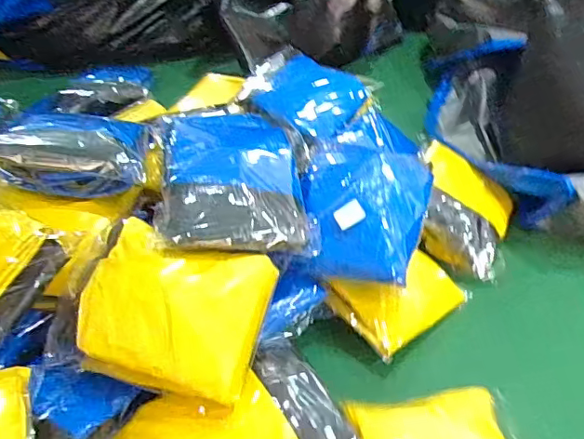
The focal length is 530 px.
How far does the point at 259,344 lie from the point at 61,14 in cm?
130.2

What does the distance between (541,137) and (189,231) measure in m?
0.701

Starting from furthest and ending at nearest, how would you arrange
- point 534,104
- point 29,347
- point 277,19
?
point 277,19
point 534,104
point 29,347

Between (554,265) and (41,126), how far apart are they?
867 millimetres

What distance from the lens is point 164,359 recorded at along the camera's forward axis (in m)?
0.636

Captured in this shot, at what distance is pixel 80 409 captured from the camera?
65.2cm

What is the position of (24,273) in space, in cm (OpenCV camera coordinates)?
(-35.6, 7.2, 70.7)

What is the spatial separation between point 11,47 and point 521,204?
1.622 meters

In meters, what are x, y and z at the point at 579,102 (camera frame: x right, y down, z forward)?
(0.519, -0.210, 0.956)

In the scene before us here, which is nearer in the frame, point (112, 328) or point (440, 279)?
point (112, 328)

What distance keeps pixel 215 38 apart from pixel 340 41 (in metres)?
0.598

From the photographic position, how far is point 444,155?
99.0 centimetres

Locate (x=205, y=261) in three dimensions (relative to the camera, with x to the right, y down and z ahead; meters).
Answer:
(-0.113, 0.055, 0.689)

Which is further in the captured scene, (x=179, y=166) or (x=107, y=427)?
(x=179, y=166)

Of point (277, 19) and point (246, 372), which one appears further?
point (277, 19)

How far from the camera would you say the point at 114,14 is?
1594 millimetres

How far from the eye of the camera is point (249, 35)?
1.429 meters

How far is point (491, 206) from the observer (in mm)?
939

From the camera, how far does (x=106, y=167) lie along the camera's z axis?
77.8 centimetres

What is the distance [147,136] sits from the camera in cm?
95.8

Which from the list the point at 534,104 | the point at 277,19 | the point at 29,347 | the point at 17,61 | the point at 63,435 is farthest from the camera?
the point at 17,61

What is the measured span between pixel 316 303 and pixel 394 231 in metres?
0.153

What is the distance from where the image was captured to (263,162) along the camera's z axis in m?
0.785
